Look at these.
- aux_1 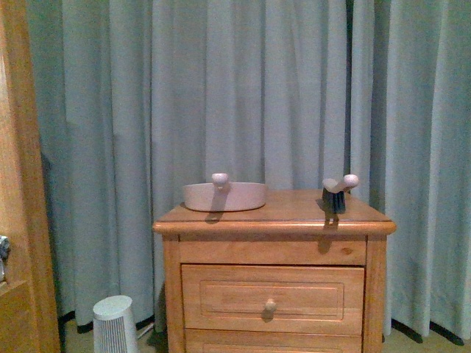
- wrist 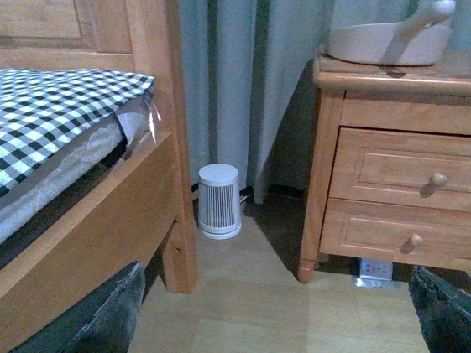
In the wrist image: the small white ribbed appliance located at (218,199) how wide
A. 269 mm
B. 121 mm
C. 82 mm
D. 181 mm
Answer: B. 121 mm
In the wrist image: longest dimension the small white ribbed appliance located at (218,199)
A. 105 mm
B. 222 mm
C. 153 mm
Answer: B. 222 mm
